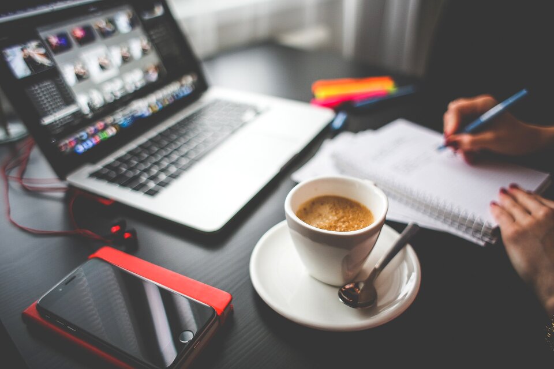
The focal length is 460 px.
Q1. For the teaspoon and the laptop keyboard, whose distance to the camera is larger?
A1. laptop keyboard

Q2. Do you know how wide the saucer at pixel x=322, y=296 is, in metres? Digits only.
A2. 0.135

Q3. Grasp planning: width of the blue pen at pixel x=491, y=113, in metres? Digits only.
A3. 0.010

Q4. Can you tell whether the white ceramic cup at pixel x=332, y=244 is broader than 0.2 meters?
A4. nope

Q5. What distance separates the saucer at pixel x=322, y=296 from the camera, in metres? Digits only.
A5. 0.370

